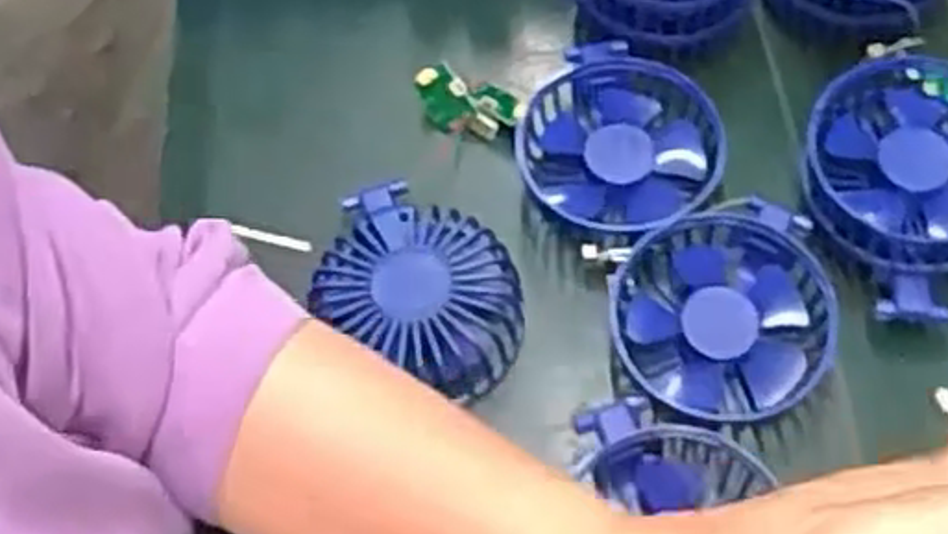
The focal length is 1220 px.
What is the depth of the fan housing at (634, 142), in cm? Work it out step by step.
Edges: (514, 144), (727, 144)
True size ≈ 9.5 cm
Apparent size = 727 − 514 = 213 px
Distance from the camera = focal length × true size / apparent size = 1220 × 9.5 / 213 = 54.4 cm
